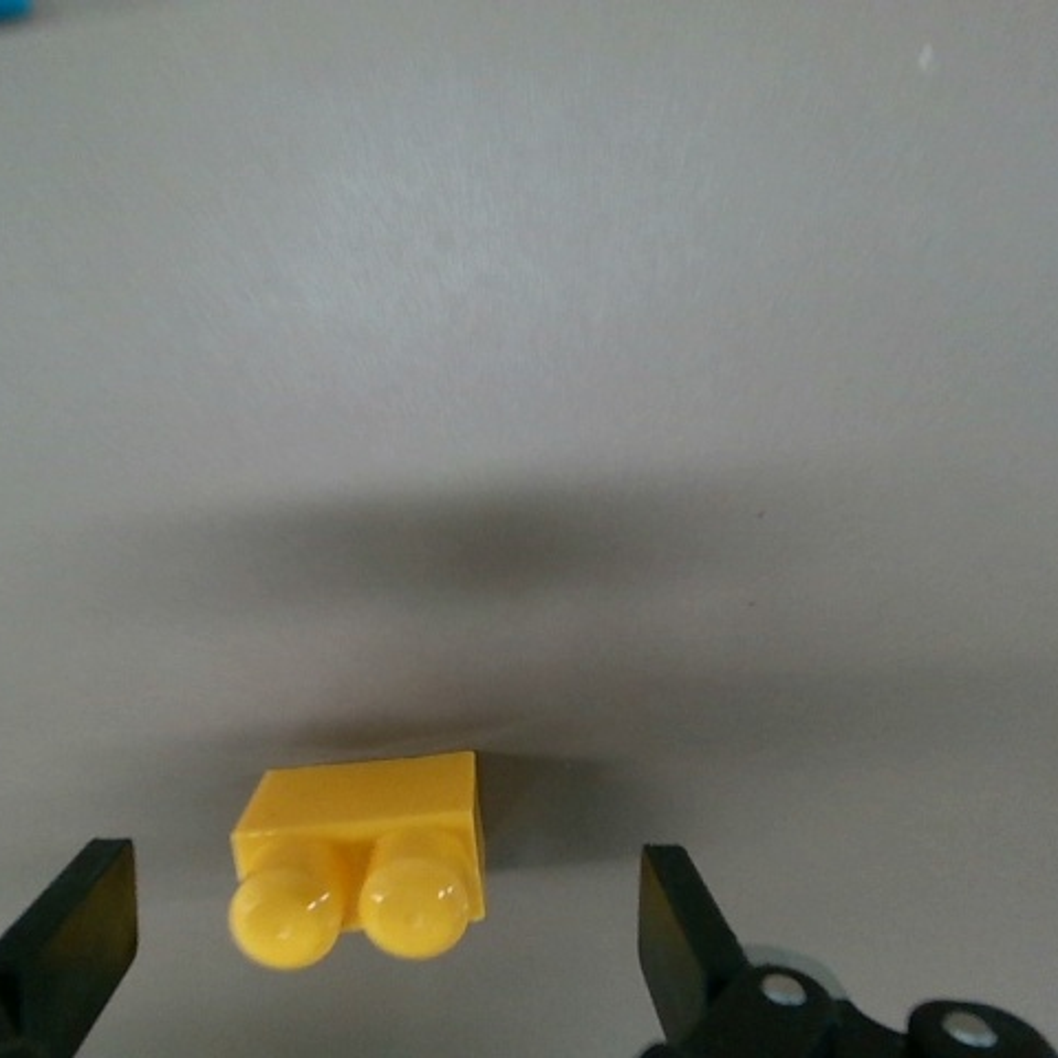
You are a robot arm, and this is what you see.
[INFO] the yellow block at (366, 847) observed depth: 22.2 cm.
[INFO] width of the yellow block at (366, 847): 6.3 cm.
